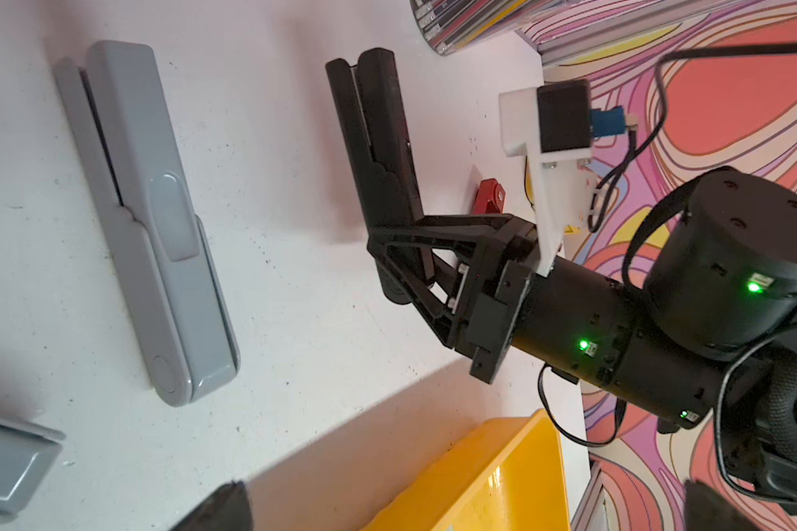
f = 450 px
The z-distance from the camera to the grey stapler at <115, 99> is 172 mm.
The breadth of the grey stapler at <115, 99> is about 37 mm.
